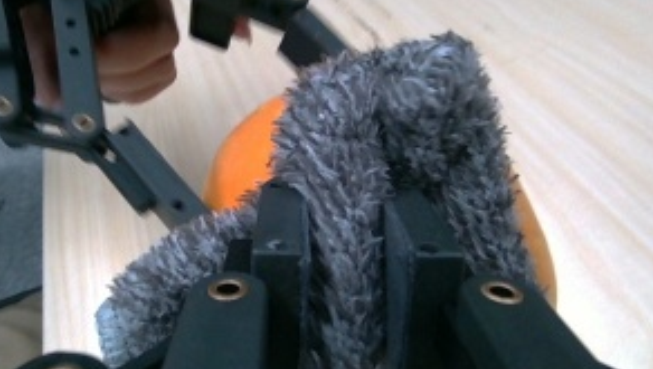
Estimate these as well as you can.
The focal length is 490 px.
Q1. the camera and the spot at (x=3, y=278) less than 480 millimetres apart? (Y/N)
A1. N

Q2. The spot at (x=86, y=343) nearer to the lens than the spot at (x=146, y=41)? (Y/N)
A2. N

Q3. Is the spot at (x=591, y=258) more remote from the camera than the spot at (x=620, y=72)? (Y/N)
A3. N

Q4. Can you tell if the spot at (x=316, y=36) is closer to the camera than the spot at (x=155, y=242)? (Y/N)
A4. Y

Q5. Not the pixel distance, the real one: how far is the spot at (x=620, y=72) from the spot at (x=591, y=258)?
A5. 159 millimetres

Q6. Q: distance between the spot at (x=86, y=343) and the spot at (x=146, y=41)?
A6. About 149 millimetres.

Q7. Q: distance between the spot at (x=3, y=278) and the spot at (x=316, y=36)?
A7. The distance is about 1208 millimetres.

